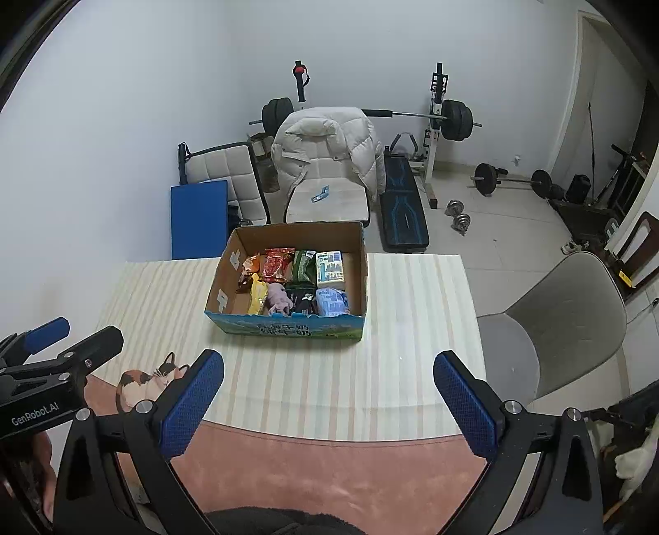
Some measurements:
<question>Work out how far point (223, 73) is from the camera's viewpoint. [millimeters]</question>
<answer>Point (223, 73) is at a depth of 1126 millimeters.</answer>
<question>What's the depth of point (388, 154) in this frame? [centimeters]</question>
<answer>Relative to the camera, point (388, 154) sits at a depth of 180.0 centimeters.</answer>
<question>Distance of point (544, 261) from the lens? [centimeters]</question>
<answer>Point (544, 261) has a depth from the camera of 136.3 centimeters.</answer>
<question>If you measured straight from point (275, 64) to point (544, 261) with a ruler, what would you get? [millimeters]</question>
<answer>The vector from point (275, 64) to point (544, 261) has a length of 2457 millimeters.</answer>
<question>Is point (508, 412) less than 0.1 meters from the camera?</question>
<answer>Yes</answer>
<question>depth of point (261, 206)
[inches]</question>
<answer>Along the camera's viewing axis, point (261, 206) is 45.1 inches out.</answer>
